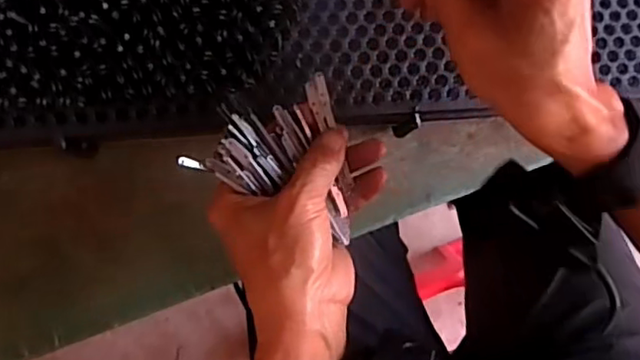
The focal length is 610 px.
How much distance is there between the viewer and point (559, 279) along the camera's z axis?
47.3 cm

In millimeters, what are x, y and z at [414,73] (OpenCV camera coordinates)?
(60, -67, 374)

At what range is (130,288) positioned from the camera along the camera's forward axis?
0.425 metres

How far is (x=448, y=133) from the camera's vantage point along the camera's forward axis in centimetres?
44.4

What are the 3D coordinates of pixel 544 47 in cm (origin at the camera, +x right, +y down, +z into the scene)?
(9.8, -5.8, 25.6)

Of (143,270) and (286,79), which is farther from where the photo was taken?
(143,270)

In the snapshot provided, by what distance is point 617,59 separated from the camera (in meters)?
0.377

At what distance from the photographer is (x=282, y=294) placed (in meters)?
0.293

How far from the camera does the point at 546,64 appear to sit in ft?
0.850

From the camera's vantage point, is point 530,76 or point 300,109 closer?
point 530,76

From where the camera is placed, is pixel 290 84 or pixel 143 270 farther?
pixel 143 270

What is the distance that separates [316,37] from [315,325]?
176 millimetres

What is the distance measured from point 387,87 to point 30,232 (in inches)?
10.35

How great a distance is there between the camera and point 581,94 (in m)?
0.270

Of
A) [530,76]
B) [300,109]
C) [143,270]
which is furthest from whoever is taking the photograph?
[143,270]

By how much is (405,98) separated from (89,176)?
22.5cm

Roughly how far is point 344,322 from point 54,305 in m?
0.219

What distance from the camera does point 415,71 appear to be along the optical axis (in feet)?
1.229

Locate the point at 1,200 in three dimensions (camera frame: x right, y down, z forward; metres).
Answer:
(-0.217, 0.013, 0.428)

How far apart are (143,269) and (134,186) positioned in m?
0.057

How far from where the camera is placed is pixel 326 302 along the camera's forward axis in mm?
306

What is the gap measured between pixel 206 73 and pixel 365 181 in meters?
0.114

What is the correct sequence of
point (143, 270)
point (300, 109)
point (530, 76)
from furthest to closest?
point (143, 270) → point (300, 109) → point (530, 76)
